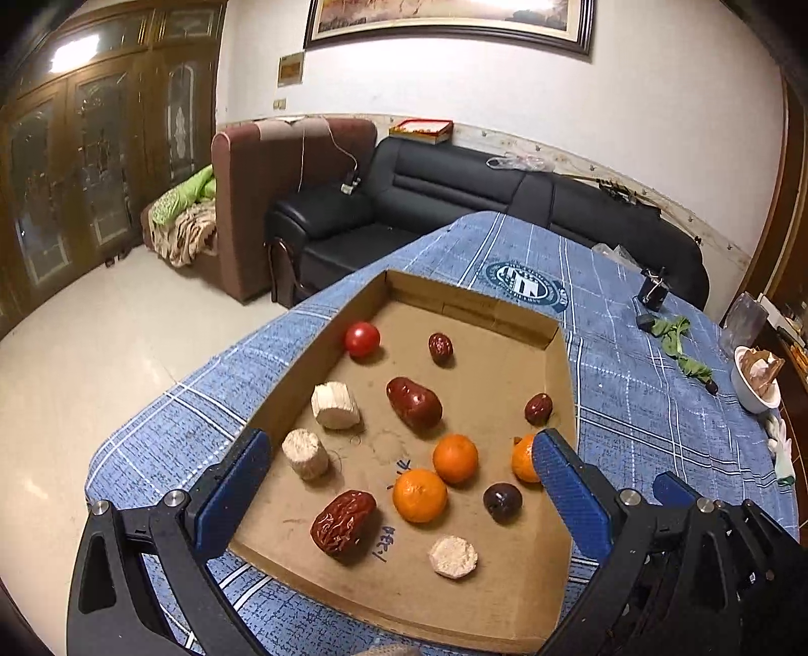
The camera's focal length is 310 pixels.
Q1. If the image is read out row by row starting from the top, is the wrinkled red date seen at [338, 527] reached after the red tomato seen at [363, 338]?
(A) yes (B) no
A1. A

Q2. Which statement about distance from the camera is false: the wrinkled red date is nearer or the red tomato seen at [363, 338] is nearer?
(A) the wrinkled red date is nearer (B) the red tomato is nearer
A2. B

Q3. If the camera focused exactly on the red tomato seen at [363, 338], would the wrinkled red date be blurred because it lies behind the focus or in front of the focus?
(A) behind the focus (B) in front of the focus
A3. B

